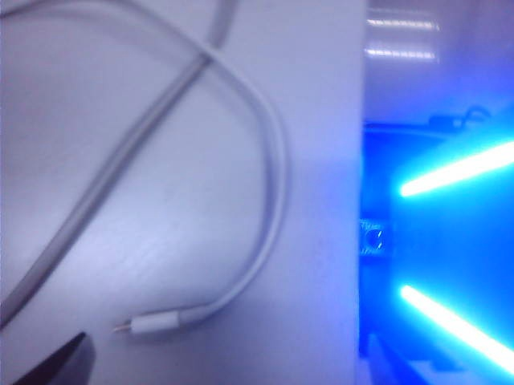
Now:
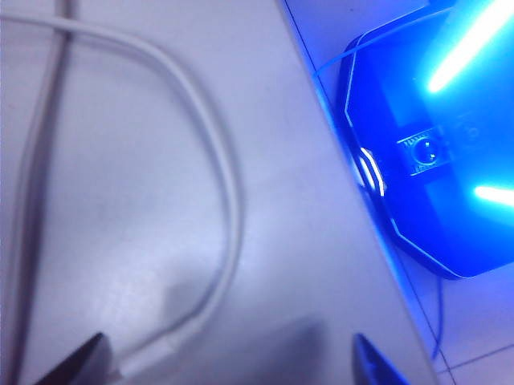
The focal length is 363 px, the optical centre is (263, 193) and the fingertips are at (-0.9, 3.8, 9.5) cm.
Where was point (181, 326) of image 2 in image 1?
[190, 308]
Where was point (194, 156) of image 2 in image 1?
[256, 191]
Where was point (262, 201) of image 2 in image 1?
[289, 245]
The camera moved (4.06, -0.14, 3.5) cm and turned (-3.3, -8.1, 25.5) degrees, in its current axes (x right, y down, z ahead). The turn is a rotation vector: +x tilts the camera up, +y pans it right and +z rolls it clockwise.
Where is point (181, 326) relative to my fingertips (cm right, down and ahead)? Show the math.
Same point in image 1: (190, 308)
Lens distortion: small
Corrected for the turn = (190, 308) rotated by (3.3, 8.1, -25.5) degrees = (292, 294)
Parallax in x = 292 - 181 = 111 px
Pixels from centre = 292 - 263 = 29 px
Depth = (focal length × move right - pixels from centre × move ahead) / parallax = (363 × 4.06 - 29 × 3.5) / 111 = (1473.78 - 101.5) / 111 = 1372.28 / 111 = 12.4 cm
Right of the camera = (x - centre x) × depth / focal length = (181 - 263) × 12.4 / 363 = -2.8 cm
Down from the camera = (y - centre y) × depth / focal length = (326 - 193) × 12.4 / 363 = 4.5 cm
Offset = (right, down, depth) - fingertips = (-2.8, 4.5, 12.4) - (-0.9, 3.8, 9.5) = (-1.9, 0.7, 2.9) cm
Between the fingers? no
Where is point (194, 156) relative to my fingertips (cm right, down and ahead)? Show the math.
Same point in image 1: (256, 191)
Lens distortion: small
Corrected for the turn = (256, 191) rotated by (3.3, 8.1, -25.5) degrees = (301, 163)
Parallax in x = 301 - 194 = 107 px
Pixels from centre = 301 - 263 = 38 px
Depth = (focal length × move right - pixels from centre × move ahead) / parallax = (363 × 4.06 - 38 × 3.5) / 107 = (1473.78 - 133) / 107 = 1340.78 / 107 = 12.5 cm
Right of the camera = (x - centre x) × depth / focal length = (194 - 263) × 12.5 / 363 = -2.4 cm
Down from the camera = (y - centre y) × depth / focal length = (156 - 193) × 12.5 / 363 = -1.3 cm
Offset = (right, down, depth) - fingertips = (-2.4, -1.3, 12.5) - (-0.9, 3.8, 9.5) = (-1.5, -5.1, 3.0) cm
Between the fingers? no
